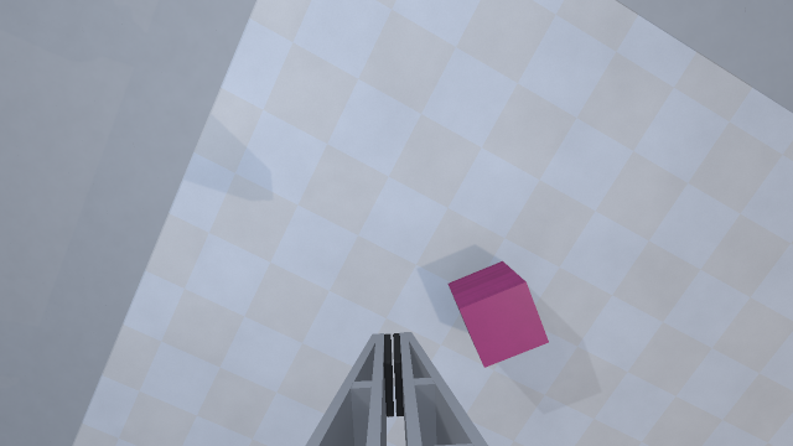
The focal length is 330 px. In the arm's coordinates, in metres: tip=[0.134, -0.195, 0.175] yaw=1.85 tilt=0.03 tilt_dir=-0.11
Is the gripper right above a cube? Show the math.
Cube: pixel (498, 312)
Spot straight below the gripper: (392, 250)
Offset right in the picture ≈ 0.061 m
Offset up in the picture ≈ -0.030 m
Picture right, in the arm's axes = (cos(yaw), sin(yaw)) = (cos(1.85), sin(1.85)) = (-0.276, 0.961)
Picture up, in the arm's axes = (-sin(yaw), cos(yaw)) = (-0.961, -0.276)
Move = offset right · picture right + offset up · picture up = 0.061 · (-0.276, 0.961) + (-0.030) · (-0.961, -0.276) = (0.012, 0.067) m
New position = tip + move = (0.134, -0.195) + (0.012, 0.067) = (0.146, -0.128) m
Distance to move = √(0.012² + 0.067²) = 0.068 m
Lined up (within 0.02 m)? 0.068 ≥ 0.02, so no
